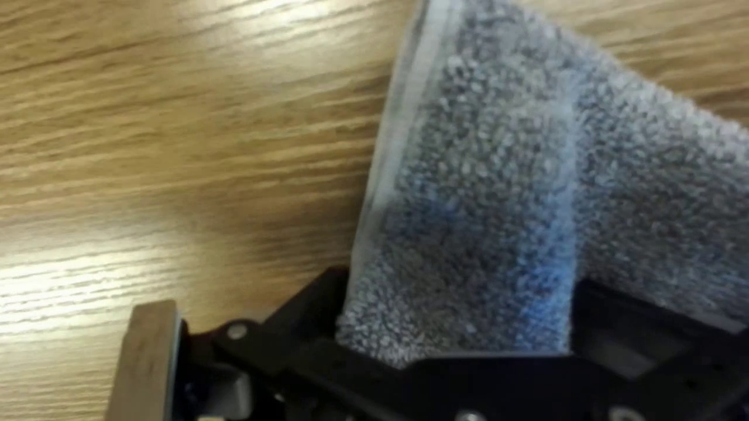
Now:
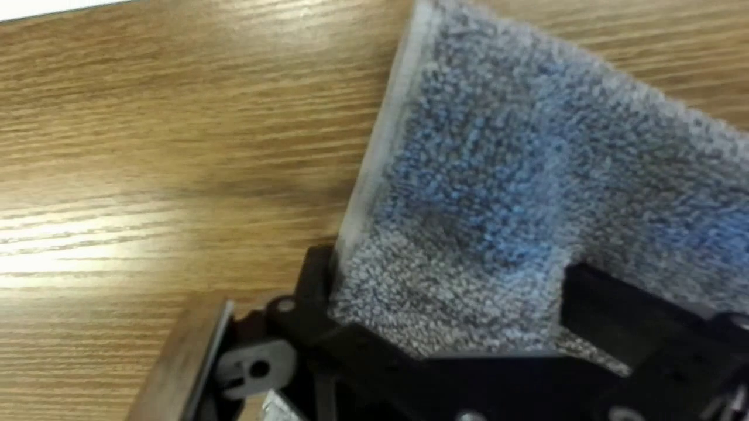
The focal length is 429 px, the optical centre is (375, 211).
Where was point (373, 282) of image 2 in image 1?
moved
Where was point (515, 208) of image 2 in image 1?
moved
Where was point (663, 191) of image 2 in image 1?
moved
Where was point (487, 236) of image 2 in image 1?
moved
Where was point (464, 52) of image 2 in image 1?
moved
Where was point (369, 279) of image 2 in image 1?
moved
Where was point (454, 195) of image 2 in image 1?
moved
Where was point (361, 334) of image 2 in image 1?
on the gripper
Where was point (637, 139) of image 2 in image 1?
moved
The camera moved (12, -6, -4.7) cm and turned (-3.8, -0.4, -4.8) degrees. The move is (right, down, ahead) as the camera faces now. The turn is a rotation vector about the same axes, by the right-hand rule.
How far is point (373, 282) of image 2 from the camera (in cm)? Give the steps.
In image 1: it moved, so can't triangulate
Depth by eye ≈ 14.9 cm
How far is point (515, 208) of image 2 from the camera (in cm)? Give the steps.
In image 1: it moved, so can't triangulate
Depth by eye ≈ 13.7 cm
